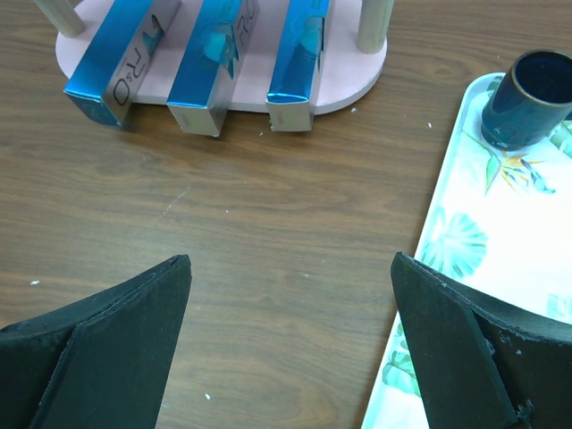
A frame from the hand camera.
1. From the camera's perspective, if the gripper moves sideways to knock the dark cup aside, is the gripper side closest to the dark cup its left or right?
A: right
B: left
A
2. Would the floral tray near (497, 232) mostly fit inside a crop of the image's right half?
A: yes
B: no
A
